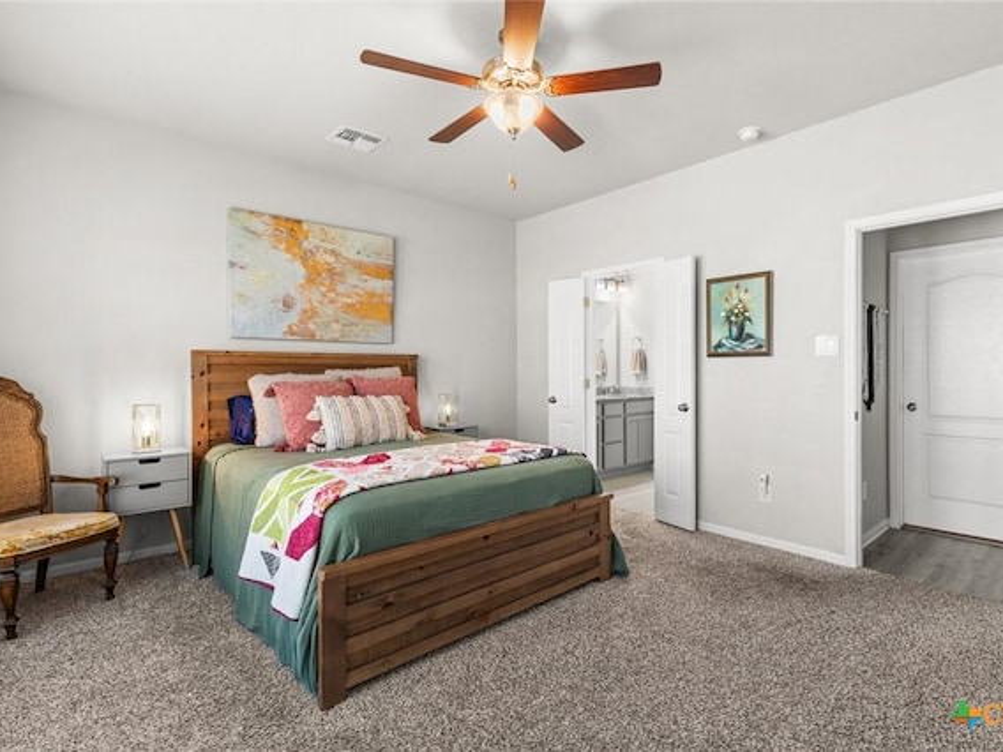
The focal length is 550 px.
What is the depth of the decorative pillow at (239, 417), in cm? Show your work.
Edge pixels: (240, 395), (243, 445)
Actual span ≈ 32.6 cm
Span in the image = sqrt((243 - 240)^2 + (445 - 395)^2) = 50 px
Distance = focal length * actual span / span in the image = 550 * 32.6 / 50 = 358.6 cm
